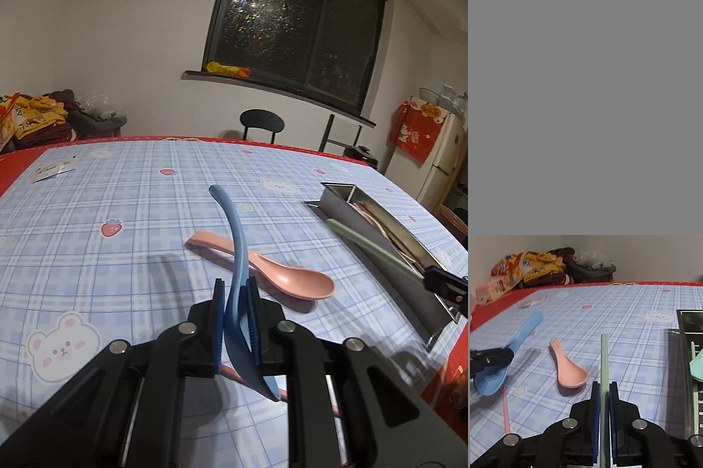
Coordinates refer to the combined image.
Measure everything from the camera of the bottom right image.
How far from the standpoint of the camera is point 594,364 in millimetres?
275

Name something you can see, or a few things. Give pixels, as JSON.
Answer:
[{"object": "green chopstick", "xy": [604, 367]}]

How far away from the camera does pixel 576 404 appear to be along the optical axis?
0.328 ft

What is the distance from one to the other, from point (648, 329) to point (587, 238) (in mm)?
1201

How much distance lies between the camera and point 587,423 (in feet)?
0.270

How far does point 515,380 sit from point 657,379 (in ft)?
0.674

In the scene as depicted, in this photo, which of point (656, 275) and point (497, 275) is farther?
point (656, 275)

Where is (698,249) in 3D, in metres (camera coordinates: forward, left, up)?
(0.954, -0.724, 0.656)

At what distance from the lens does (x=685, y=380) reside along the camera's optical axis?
0.159 m

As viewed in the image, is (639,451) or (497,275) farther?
(497,275)

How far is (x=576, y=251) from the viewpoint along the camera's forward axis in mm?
1317

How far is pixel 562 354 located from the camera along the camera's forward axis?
280 mm

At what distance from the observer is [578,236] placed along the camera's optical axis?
1.240 metres

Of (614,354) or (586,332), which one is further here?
(586,332)

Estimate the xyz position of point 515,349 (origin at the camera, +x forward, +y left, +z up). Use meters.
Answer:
(0.241, 0.094, 0.002)

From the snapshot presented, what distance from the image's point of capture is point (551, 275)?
910 millimetres

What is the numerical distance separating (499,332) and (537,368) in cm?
22.1

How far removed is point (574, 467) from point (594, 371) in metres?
0.137
